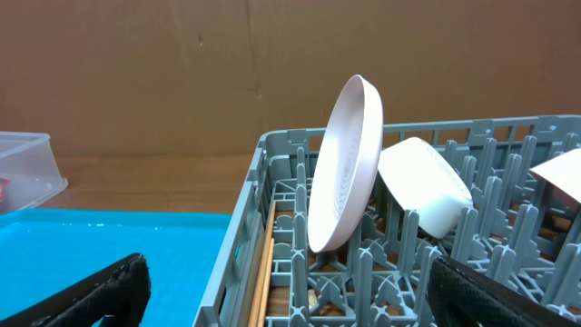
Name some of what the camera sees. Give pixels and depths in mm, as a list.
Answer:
- chopsticks (266,263): 319 mm

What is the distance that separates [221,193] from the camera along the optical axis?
51.5cm

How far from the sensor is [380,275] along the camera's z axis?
30.3cm

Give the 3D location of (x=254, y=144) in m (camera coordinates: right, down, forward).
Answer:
(-0.072, -0.038, 0.644)

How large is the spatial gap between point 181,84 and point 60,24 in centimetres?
26.6

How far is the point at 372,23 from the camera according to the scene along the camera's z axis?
0.517 metres

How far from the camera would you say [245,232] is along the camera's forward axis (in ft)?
0.944

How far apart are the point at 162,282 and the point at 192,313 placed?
0.208ft

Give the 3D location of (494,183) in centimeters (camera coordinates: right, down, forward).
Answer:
(21.8, 2.2, 30.8)

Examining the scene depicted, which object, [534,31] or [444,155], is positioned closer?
[444,155]

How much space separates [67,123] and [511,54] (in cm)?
93.3

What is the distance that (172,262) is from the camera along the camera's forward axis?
0.363m

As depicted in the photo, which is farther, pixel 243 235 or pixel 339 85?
pixel 339 85

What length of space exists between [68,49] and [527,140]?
83.3 centimetres

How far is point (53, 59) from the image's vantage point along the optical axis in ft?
2.041

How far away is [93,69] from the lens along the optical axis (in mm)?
620

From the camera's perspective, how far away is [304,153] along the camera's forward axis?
0.479 meters

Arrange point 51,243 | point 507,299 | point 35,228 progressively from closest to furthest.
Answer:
point 507,299 < point 51,243 < point 35,228
